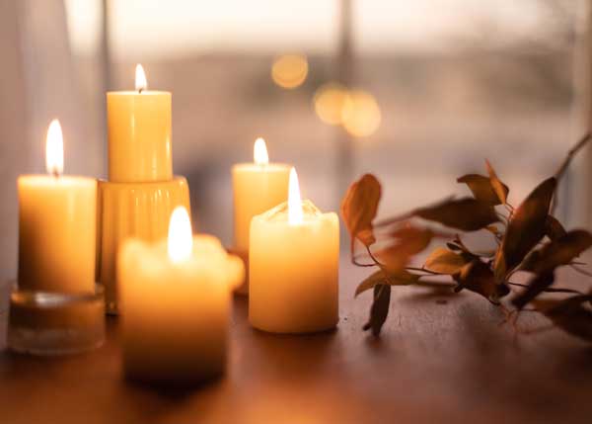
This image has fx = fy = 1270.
**How much distance separates the camera from the glass candle holder?**
88.9 cm.

**Let me know the depth of the short wide candle near x=176, y=305.**
82.2 cm.

**Distance of the twig near x=567, y=163 from camera < 150 cm?**
Yes.

**Compute the depth of point x=66, y=208 in camera coordinates.**
88.7 cm.

**In this picture, how far from the camera is the autumn leaf near x=524, y=228?**
92.1 cm.

